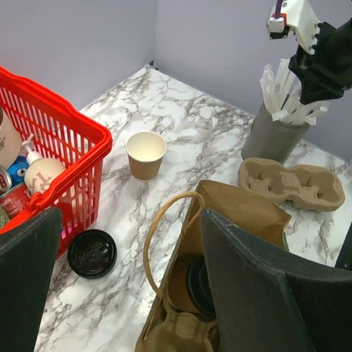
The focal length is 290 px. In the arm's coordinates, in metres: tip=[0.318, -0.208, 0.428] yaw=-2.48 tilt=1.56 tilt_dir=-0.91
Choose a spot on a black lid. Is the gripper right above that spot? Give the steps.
Black lid: at (91, 253)
Going straight down, the gripper lands at: (130, 349)
Gap right in the picture ~ -0.075 m
Gap up in the picture ~ 0.154 m
Picture right, in the arm's axes = (cos(yaw), sin(yaw)) = (cos(-2.48), sin(-2.48)) = (-0.789, -0.614)
Picture up, in the arm's axes = (-sin(yaw), cos(yaw)) = (0.614, -0.789)
Move = gap right * picture right + gap up * picture up = -0.075 * (-0.789, -0.614) + 0.154 * (0.614, -0.789) = (0.154, -0.075) m
Target = tip + move = (0.318, -0.208) + (0.154, -0.075) = (0.472, -0.283) m
Distance to move = sqrt(0.154**2 + (-0.075)**2) = 0.171 m
Lined up (within 0.02 m)? 0.171 >= 0.02, so no
